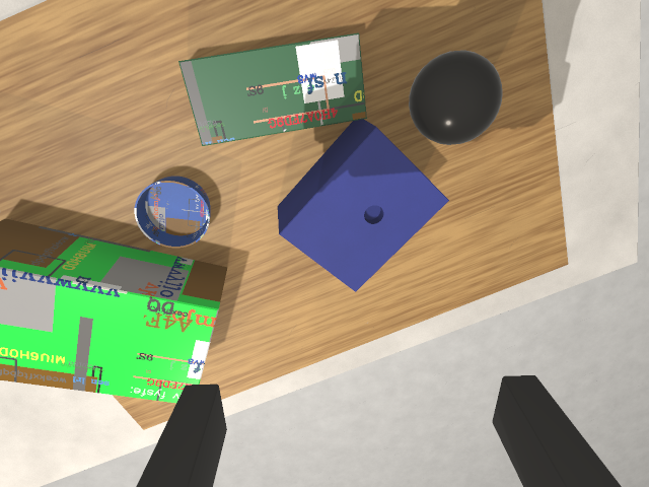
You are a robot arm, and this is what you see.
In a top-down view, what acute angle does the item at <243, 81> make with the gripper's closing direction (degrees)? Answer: 7
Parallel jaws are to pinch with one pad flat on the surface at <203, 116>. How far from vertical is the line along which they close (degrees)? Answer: 0
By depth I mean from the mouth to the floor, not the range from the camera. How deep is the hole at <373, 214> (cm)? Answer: 0.8
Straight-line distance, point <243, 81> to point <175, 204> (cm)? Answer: 9.9
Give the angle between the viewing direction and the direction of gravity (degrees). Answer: 26
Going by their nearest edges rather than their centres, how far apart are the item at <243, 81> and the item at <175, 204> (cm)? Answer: 2.9
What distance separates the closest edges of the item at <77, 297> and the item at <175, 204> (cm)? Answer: 1.6
